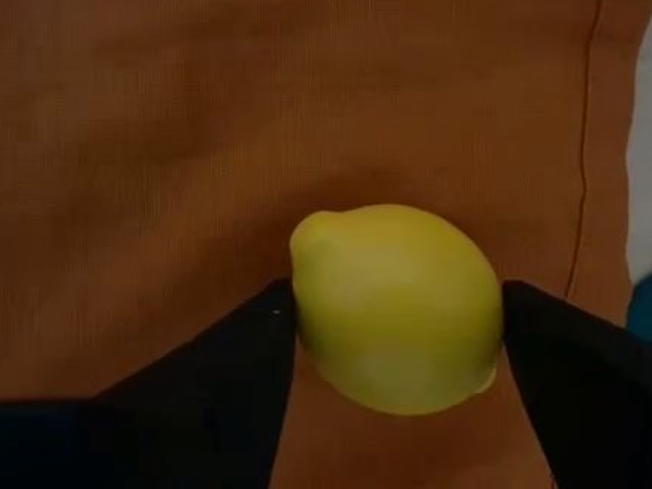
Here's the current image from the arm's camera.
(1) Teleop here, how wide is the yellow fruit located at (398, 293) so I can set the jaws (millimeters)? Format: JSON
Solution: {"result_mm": 42}
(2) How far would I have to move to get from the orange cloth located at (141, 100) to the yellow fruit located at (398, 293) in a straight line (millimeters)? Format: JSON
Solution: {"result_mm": 69}
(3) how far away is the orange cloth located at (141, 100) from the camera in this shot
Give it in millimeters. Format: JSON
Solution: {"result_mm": 105}
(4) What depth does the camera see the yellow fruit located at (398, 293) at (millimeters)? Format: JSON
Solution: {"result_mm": 94}
